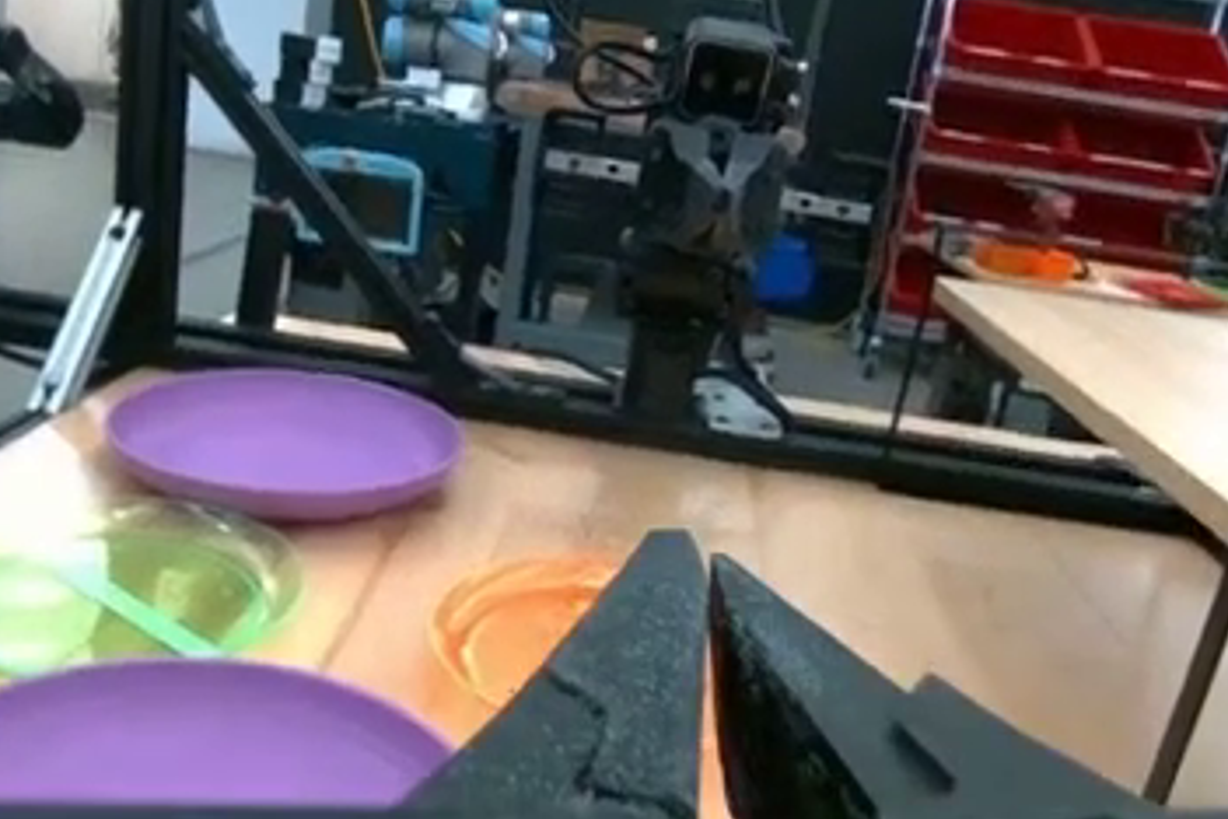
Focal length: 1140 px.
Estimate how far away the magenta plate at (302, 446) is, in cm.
60.8
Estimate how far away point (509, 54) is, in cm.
293.8
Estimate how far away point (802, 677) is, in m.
0.075
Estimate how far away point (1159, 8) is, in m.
4.202
